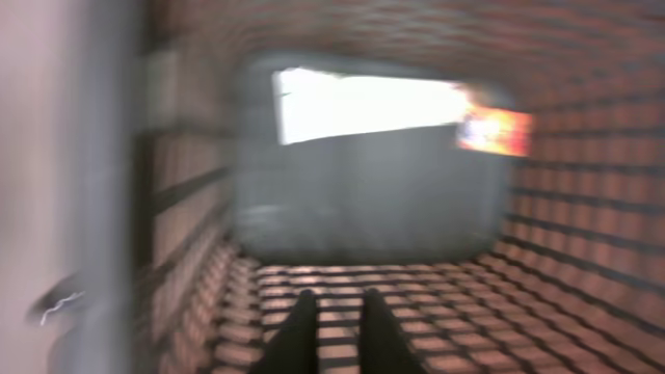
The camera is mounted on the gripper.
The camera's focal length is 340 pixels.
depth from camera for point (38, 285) 332 millimeters.
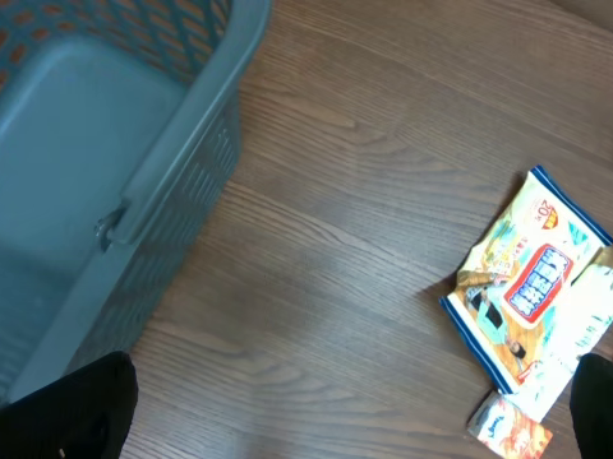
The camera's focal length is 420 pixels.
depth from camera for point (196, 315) 458 millimeters.
